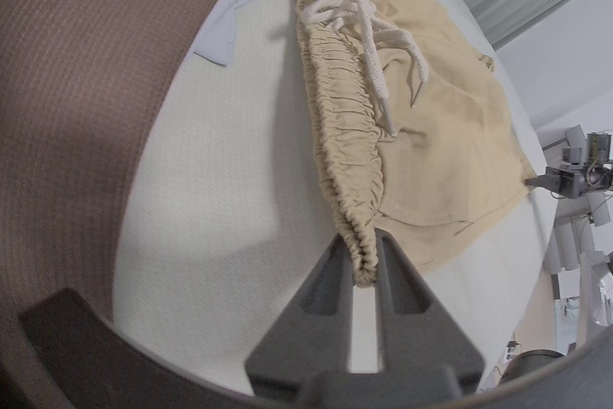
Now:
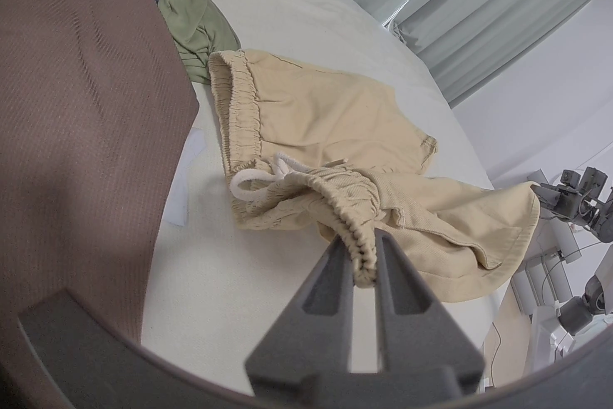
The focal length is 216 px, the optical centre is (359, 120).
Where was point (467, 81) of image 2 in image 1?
[509, 25]
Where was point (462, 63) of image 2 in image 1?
[504, 4]
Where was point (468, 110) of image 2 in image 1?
[509, 56]
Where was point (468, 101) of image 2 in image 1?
[509, 46]
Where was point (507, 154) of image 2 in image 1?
[547, 105]
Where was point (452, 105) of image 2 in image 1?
[495, 47]
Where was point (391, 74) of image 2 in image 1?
out of view
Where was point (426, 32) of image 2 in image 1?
out of view
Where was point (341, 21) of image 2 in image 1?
out of view
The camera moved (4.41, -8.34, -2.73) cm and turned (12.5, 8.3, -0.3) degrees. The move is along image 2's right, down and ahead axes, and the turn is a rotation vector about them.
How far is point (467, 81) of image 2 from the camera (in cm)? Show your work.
In image 1: (509, 25)
Lens distortion: too large to triangulate
Depth by eye ≈ 198.1 cm
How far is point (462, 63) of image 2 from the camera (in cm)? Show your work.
In image 1: (504, 4)
Lens distortion: too large to triangulate
Depth by eye ≈ 176.7 cm
